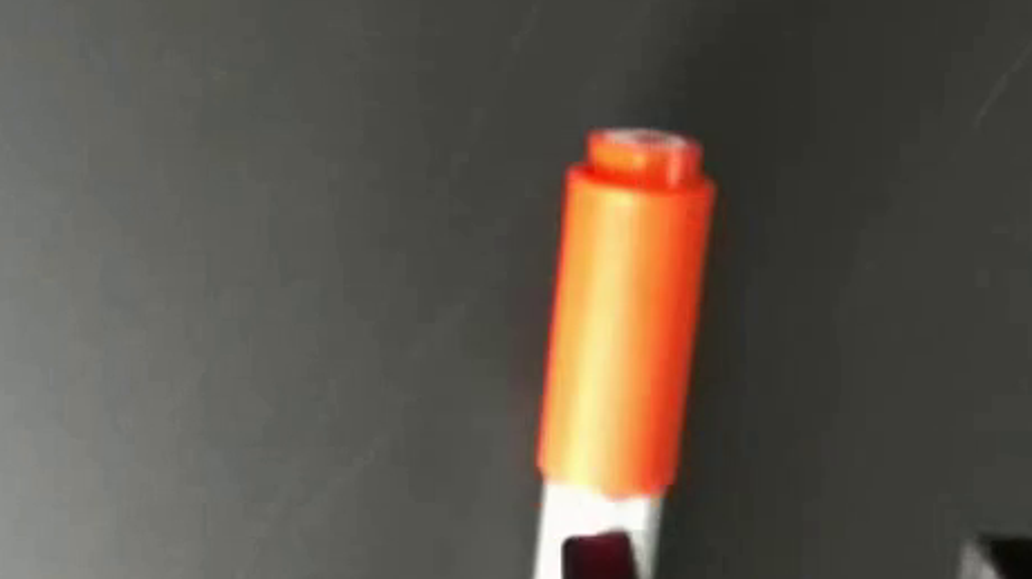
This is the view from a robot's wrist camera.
The red cap: how long?
1) 0.084 m
2) 0.019 m
3) 0.051 m
4) 0.031 m
3)
How wide does the hand have to open to take the red cap?
1) 0.009 m
2) 0.019 m
3) 0.042 m
2)
At what distance from the camera does the red cap appear?
1) 0.223 m
2) 0.153 m
1)
